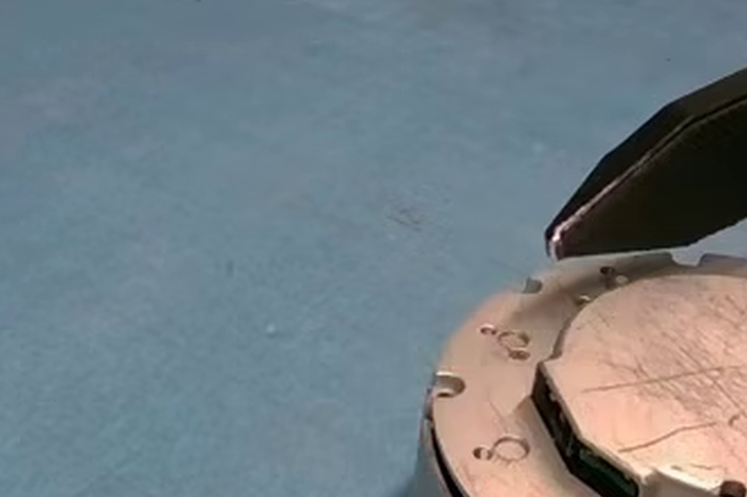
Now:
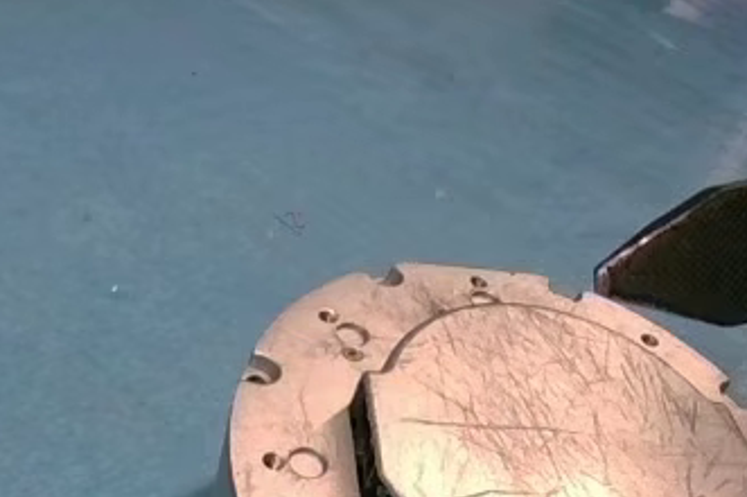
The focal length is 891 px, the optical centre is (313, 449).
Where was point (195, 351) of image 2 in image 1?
[356, 371]
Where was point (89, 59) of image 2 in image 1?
[186, 107]
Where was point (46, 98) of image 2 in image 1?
[162, 158]
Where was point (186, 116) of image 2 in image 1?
[286, 139]
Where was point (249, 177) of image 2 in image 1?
[359, 185]
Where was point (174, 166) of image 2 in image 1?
[291, 193]
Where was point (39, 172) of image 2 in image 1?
[178, 234]
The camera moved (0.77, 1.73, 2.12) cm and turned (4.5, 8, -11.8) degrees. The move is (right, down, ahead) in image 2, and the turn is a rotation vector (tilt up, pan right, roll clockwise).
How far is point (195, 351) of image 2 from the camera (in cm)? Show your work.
In image 1: (356, 371)
Lens distortion: small
With the camera's turn undone = (356, 371) rotated by (-4.5, -8, 11.8) degrees = (240, 438)
Shift in y = 438 − 351 = 87 px
Pixels from centre = 438 − 449 = -11 px
Depth = (focal length × move down − pixels from centre × move ahead) ÷ shift = (891 × 1.73 − (-11) × 2.12) ÷ 87 = (1541.43 − (-23.32)) ÷ 87 = 1564.75 ÷ 87 = 18.0 cm
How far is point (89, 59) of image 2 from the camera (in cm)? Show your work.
In image 1: (186, 107)
Lens distortion: small
With the camera's turn undone = (186, 107) rotated by (-4.5, -8, 11.8) degrees = (128, 146)
Shift in y = 146 − 59 = 87 px
Pixels from centre = 146 − 449 = -303 px
Depth = (focal length × move down − pixels from centre × move ahead) ÷ shift = (891 × 1.73 − (-303) × 2.12) ÷ 87 = (1541.43 − (-642.36)) ÷ 87 = 2183.79 ÷ 87 = 25.1 cm
